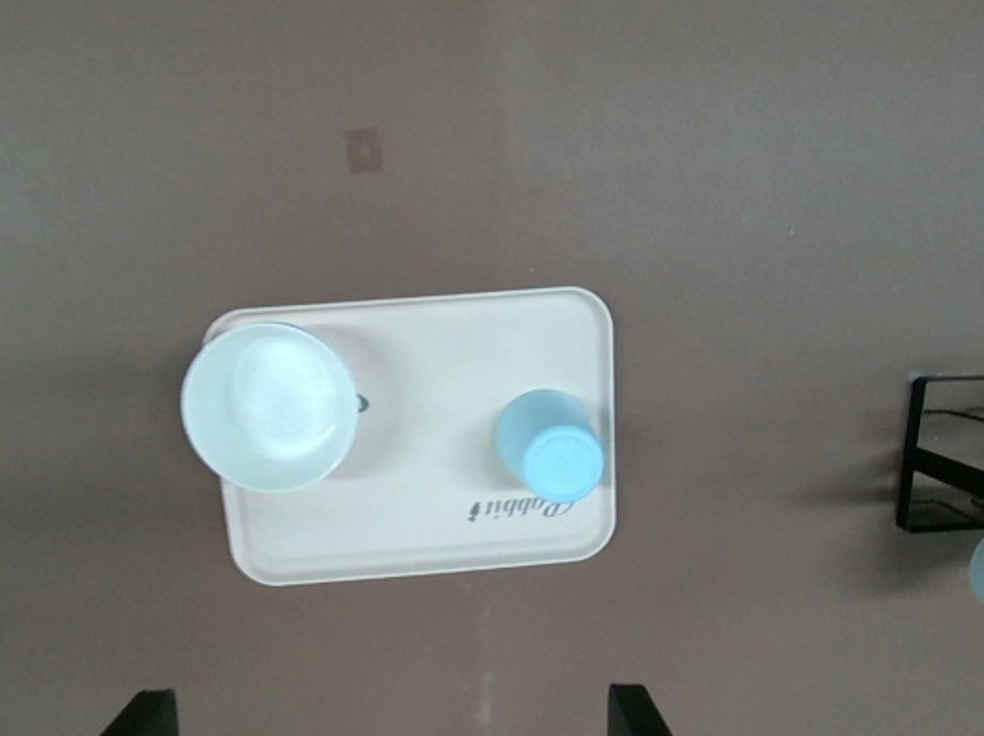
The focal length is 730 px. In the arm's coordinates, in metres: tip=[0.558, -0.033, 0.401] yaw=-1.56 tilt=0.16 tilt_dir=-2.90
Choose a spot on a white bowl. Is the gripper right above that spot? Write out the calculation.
White bowl: pixel (268, 390)
Spot straight below the gripper: (408, 377)
Gap right in the picture ~ -0.102 m
Gap up in the picture ~ -0.003 m
Picture right, in the arm's axes = (cos(yaw), sin(yaw)) = (cos(-1.56), sin(-1.56)) = (0.011, -1.000)
Picture up, in the arm's axes = (-sin(yaw), cos(yaw)) = (1.000, 0.011)
Move = gap right * picture right + gap up * picture up = -0.102 * (0.011, -1.000) + (-0.003) * (1.000, 0.011) = (-0.004, 0.102) m
Target = tip + move = (0.558, -0.033) + (-0.004, 0.102) = (0.554, 0.069) m
Length of the move = sqrt((-0.004)**2 + 0.102**2) = 0.102 m
Lined up (within 0.02 m)? 0.102 >= 0.02, so no
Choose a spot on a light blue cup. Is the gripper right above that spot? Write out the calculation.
Light blue cup: pixel (546, 444)
Spot straight below the gripper: (408, 377)
Gap right in the picture ~ 0.092 m
Gap up in the picture ~ -0.031 m
Picture right, in the arm's axes = (cos(yaw), sin(yaw)) = (cos(-1.56), sin(-1.56)) = (0.011, -1.000)
Picture up, in the arm's axes = (-sin(yaw), cos(yaw)) = (1.000, 0.011)
Move = gap right * picture right + gap up * picture up = 0.092 * (0.011, -1.000) + (-0.031) * (1.000, 0.011) = (-0.030, -0.092) m
Target = tip + move = (0.558, -0.033) + (-0.030, -0.092) = (0.528, -0.125) m
Length of the move = sqrt((-0.030)**2 + (-0.092)**2) = 0.097 m
Lined up (within 0.02 m)? 0.097 >= 0.02, so no
